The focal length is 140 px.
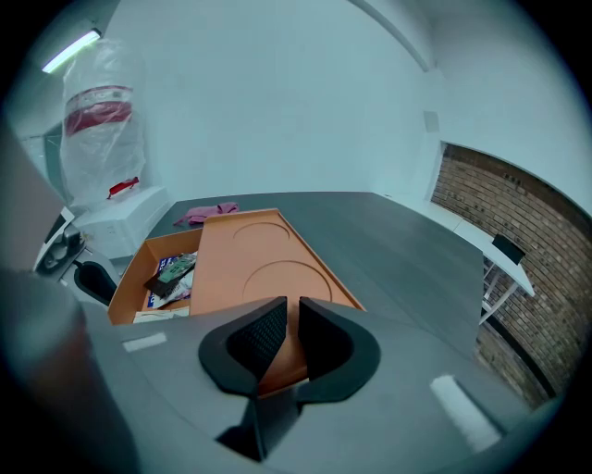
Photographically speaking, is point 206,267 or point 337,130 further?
point 337,130

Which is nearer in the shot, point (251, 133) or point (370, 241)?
point (370, 241)

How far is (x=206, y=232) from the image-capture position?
18.1 cm

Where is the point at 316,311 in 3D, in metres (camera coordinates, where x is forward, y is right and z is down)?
(0.082, 0.013, 0.052)

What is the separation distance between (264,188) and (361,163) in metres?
0.580

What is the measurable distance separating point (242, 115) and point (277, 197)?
1.160 feet

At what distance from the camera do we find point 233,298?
110 mm

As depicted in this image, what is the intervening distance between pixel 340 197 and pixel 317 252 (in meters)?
0.460

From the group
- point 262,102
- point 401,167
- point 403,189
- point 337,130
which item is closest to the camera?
point 262,102

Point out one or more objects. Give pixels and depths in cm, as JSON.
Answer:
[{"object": "lid", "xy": [269, 263], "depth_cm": 14.5}]

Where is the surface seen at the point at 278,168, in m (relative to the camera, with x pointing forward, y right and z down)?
(0.583, -0.078, -0.266)

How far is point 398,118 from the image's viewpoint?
0.674 metres

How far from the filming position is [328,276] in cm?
13.4

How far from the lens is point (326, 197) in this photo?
0.633 meters

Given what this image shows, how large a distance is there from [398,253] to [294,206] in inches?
13.71

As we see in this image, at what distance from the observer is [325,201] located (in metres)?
0.579

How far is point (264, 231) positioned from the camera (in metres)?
0.196

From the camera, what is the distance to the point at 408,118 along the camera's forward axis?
70.2cm
